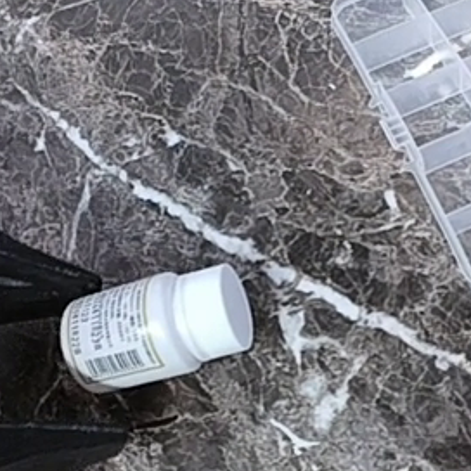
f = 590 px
<question>Which is smaller in real life, the white bottle or the cap at (x=213, y=309)?</question>
<answer>The cap</answer>
<question>Toward the white bottle: must the cap at (x=213, y=309) shift left or right in the frame?</question>
<answer>Left</answer>
